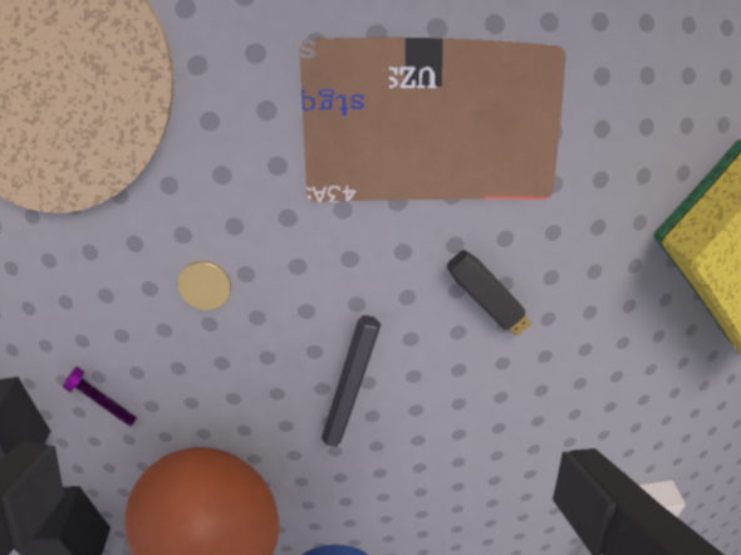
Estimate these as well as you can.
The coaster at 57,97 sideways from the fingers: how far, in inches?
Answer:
Left by 3.3 in
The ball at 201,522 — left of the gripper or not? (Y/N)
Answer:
Y
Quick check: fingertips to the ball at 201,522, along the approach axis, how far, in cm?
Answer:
7.8 cm
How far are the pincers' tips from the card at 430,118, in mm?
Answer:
120 mm
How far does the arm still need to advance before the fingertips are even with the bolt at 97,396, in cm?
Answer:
11.5 cm
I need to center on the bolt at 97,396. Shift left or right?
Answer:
Left
